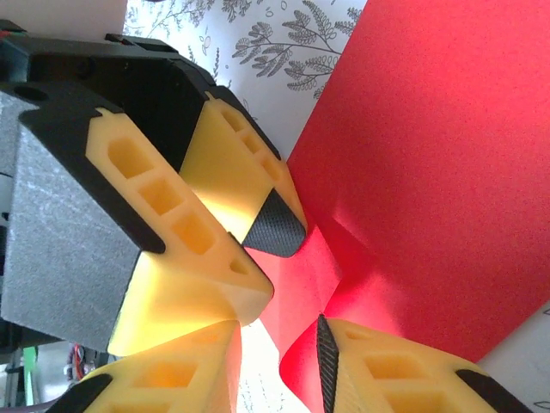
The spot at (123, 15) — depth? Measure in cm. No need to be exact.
Approximately 12 centimetres

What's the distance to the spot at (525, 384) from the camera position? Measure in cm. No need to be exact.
Approximately 8 centimetres

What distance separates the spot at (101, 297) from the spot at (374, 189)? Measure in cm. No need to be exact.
Approximately 9 centimetres

